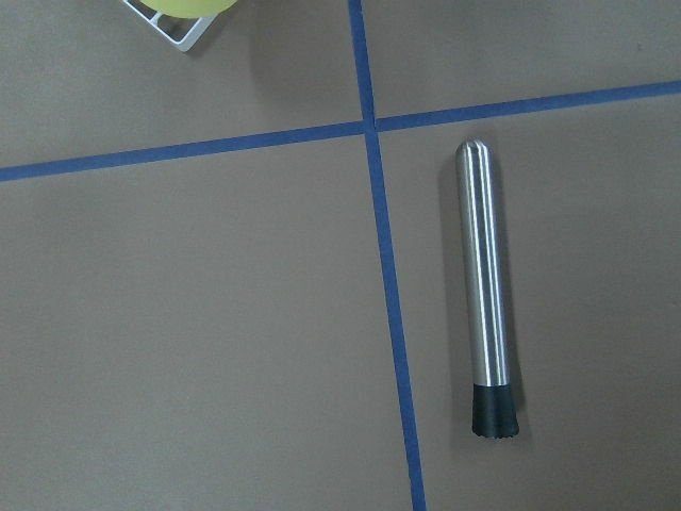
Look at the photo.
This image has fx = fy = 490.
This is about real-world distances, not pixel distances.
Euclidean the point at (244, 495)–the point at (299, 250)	18.9 cm
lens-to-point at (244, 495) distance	37.2 cm
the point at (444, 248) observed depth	36.7 cm
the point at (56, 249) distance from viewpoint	36.9 cm
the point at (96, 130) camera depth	36.7 cm
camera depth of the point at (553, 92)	36.5 cm
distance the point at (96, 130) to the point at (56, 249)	9.4 cm
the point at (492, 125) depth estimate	36.6 cm
